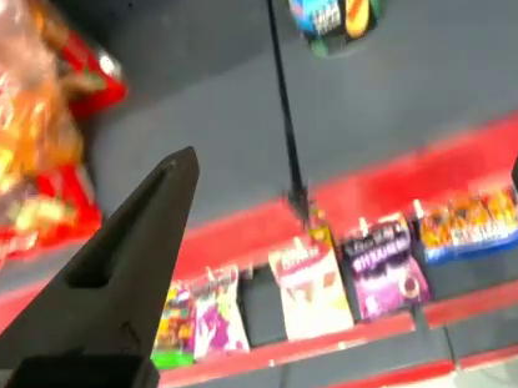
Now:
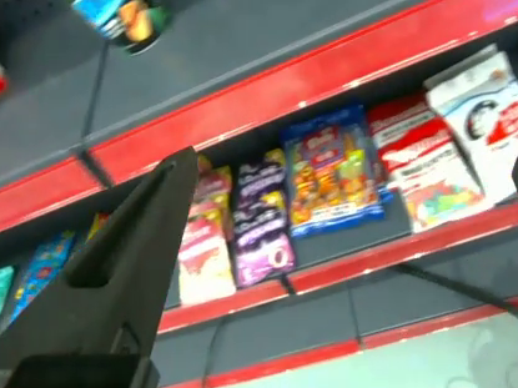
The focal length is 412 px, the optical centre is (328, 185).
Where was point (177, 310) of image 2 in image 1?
[285, 342]
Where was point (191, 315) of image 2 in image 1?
[301, 348]
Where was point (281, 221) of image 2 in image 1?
[406, 242]
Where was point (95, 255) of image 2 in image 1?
on the gripper
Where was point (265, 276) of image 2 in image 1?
[393, 307]
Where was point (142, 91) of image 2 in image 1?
[381, 109]
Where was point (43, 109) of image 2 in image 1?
[200, 126]
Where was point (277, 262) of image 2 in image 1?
[408, 291]
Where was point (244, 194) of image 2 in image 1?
hidden
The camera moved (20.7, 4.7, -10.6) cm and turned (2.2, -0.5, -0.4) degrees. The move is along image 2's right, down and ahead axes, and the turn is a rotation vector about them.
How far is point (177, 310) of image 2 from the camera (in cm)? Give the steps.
In image 1: (285, 342)
Lens distortion: small
With the camera's turn undone = (285, 342) rotated by (-2.2, 0.5, 0.4) degrees = (287, 360)
Shift in x = 287 - 177 = 110 px
Pixels from centre = 287 - 328 = -41 px
Depth = (focal length * move right - pixels from centre * move ahead) / shift = (412 * 20.7 - (-41) * (-10.6)) / 110 = (8528.4 - 434.6) / 110 = 8093.8 / 110 = 73.6 cm
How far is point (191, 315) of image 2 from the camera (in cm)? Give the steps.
In image 1: (301, 348)
Lens distortion: small
With the camera's turn undone = (301, 348) rotated by (-2.2, 0.5, 0.4) degrees = (303, 366)
Shift in x = 303 - 191 = 112 px
Pixels from centre = 303 - 328 = -25 px
Depth = (focal length * move right - pixels from centre * move ahead) / shift = (412 * 20.7 - (-25) * (-10.6)) / 112 = (8528.4 - 265) / 112 = 8263.4 / 112 = 73.8 cm
